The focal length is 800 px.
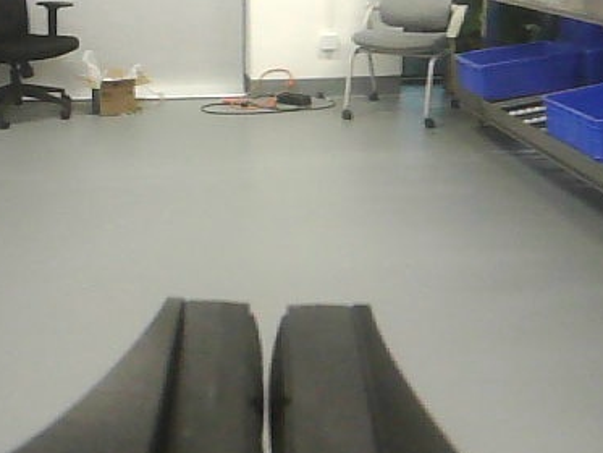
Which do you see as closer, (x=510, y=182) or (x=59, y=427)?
(x=59, y=427)

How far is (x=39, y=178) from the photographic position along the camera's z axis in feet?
10.580

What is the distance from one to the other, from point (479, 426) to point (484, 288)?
25.87 inches

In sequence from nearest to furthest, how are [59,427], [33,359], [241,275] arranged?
[59,427] → [33,359] → [241,275]

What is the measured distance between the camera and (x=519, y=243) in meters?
2.620

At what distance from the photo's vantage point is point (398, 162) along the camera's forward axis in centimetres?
339.5

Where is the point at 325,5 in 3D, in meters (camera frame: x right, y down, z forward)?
(0.135, -1.216, 4.341)

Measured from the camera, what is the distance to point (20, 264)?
8.020ft

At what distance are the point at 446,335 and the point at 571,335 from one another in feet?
1.000

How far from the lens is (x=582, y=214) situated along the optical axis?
2835mm

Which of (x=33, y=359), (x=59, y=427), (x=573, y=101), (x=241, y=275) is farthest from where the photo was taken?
(x=573, y=101)

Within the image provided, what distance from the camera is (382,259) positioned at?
8.238ft

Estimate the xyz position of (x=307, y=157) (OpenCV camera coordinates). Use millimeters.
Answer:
(29, -303, 3501)

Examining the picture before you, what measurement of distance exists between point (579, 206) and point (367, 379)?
2.969 meters

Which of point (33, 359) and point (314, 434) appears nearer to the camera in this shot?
point (314, 434)

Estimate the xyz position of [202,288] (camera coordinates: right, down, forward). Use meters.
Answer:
(-0.287, 0.181, 2.324)

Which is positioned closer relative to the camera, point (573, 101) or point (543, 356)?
point (543, 356)

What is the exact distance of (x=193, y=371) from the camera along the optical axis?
9.9cm

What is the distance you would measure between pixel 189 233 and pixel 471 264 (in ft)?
3.032

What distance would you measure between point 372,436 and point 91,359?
1939mm

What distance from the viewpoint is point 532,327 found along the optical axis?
2126mm

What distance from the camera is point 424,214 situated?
2.856m

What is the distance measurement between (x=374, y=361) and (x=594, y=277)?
2438mm
